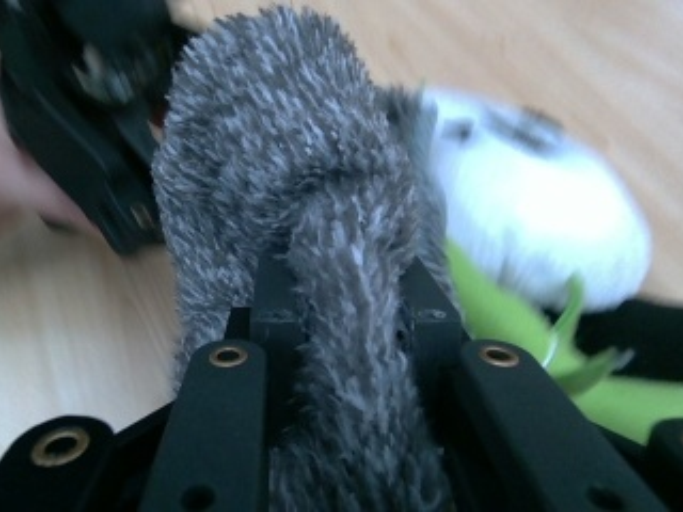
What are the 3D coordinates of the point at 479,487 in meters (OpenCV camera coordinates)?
(0.018, 0.031, 0.065)

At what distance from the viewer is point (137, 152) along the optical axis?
6.02 inches

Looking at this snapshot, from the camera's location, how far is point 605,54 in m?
0.311

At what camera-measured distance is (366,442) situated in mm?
71

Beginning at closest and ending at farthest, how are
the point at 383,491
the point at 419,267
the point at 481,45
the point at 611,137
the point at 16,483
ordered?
1. the point at 16,483
2. the point at 383,491
3. the point at 419,267
4. the point at 611,137
5. the point at 481,45

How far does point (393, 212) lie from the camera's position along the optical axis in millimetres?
89

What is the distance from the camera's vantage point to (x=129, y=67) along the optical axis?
0.506ft

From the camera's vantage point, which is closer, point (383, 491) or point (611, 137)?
point (383, 491)

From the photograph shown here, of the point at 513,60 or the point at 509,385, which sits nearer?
the point at 509,385

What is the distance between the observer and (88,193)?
152 millimetres

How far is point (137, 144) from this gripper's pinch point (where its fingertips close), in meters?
0.092

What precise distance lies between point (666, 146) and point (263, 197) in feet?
0.908

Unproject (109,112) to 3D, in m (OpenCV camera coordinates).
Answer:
(-0.081, -0.051, 0.155)

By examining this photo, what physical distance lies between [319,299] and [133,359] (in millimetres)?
184

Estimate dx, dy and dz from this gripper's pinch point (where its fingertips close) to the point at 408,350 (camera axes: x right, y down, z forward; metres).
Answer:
(0.013, 0.009, -0.035)

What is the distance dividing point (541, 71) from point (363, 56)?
0.370 feet

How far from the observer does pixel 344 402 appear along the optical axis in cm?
7.3

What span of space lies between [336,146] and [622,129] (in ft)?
0.850

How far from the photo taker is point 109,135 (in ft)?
0.496

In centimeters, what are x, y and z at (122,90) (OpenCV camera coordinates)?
(-7.6, -5.8, 15.5)

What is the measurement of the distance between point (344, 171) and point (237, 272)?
3.2 cm

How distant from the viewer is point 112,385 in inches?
8.72

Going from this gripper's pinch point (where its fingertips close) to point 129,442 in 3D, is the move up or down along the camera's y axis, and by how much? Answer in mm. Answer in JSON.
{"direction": "down", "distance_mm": 19}

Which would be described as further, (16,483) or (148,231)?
(148,231)

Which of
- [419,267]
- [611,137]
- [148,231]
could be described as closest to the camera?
[419,267]

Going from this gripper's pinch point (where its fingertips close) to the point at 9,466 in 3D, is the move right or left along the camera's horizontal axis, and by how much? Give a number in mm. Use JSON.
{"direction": "left", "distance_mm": 36}

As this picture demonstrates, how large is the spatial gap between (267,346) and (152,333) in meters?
0.181
